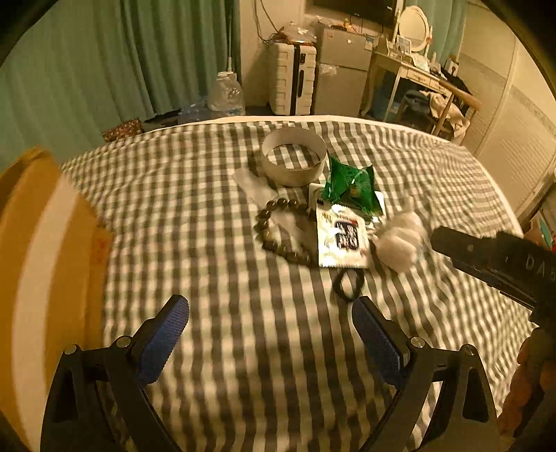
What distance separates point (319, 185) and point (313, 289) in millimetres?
127

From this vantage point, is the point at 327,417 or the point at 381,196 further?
the point at 381,196

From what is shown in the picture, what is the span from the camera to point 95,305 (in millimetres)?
151

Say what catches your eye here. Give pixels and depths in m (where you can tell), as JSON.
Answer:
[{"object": "white sachet", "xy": [342, 240], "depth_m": 0.197}, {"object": "black hair tie", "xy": [349, 286]}, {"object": "water jug", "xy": [226, 96]}, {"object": "green packet", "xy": [351, 188], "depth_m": 0.201}, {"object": "cardboard box", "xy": [45, 261]}, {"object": "desk", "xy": [417, 73]}]

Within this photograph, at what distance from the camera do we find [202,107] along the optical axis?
1200 millimetres

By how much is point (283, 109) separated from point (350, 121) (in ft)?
4.17

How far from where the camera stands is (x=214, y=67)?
1.31 meters

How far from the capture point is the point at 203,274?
0.629ft

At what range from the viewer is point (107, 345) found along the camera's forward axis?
0.487 feet

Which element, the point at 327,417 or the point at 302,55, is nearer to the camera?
the point at 327,417

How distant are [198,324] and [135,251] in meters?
0.11

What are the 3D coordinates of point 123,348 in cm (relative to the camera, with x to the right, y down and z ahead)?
(-5.7, 4.3, 6.1)

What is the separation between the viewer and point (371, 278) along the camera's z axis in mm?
191

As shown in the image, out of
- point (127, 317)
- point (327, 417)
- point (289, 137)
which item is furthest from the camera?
point (289, 137)

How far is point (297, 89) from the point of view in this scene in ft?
3.97

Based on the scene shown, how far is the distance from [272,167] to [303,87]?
1.38m

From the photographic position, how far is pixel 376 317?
0.277 feet

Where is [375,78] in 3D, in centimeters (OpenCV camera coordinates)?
(89.2, -134.5, 126.4)
